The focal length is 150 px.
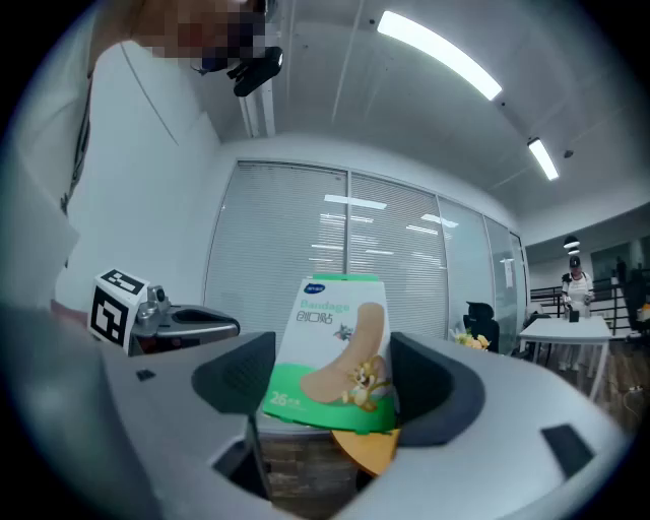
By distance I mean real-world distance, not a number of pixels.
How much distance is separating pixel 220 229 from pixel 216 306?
0.616m

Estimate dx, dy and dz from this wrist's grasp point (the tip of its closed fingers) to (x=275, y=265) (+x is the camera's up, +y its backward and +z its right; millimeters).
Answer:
(-3, -1019, -379)

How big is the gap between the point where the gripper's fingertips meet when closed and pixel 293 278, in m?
1.055

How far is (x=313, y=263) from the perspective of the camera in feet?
3.860

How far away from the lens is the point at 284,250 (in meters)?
1.160

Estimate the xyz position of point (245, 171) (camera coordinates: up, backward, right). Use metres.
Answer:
(0.824, -1.238, -0.770)

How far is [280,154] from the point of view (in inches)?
51.91

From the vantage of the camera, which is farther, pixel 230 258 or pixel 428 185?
pixel 428 185

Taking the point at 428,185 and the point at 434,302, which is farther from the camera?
the point at 428,185

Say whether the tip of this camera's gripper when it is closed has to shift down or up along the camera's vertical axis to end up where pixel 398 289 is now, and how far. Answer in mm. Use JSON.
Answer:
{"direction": "down", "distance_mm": 224}

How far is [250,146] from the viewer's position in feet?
4.239

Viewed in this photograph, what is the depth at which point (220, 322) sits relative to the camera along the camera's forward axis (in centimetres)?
17.3

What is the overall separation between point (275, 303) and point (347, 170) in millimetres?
1364

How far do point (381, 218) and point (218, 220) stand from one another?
1433 millimetres

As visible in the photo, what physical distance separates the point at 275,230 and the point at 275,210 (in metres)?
0.174

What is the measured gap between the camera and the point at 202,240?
1.056 m

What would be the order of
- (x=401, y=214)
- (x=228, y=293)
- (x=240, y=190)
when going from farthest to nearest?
(x=401, y=214)
(x=240, y=190)
(x=228, y=293)

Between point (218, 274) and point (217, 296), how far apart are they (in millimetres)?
163

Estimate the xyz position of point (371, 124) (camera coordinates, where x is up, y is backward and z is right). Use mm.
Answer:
(1775, -1612, 587)

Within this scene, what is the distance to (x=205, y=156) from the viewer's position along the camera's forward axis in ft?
3.680

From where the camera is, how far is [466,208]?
162.6 centimetres

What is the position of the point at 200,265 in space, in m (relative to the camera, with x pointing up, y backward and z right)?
(-0.058, -1.017, -1.001)

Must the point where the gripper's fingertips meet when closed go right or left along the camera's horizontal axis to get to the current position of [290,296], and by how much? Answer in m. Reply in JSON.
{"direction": "left", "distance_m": 0.258}

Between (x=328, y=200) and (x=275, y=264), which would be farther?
(x=328, y=200)

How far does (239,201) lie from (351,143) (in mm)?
1346

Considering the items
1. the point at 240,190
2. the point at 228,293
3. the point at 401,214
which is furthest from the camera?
the point at 401,214

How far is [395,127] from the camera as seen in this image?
5.551ft
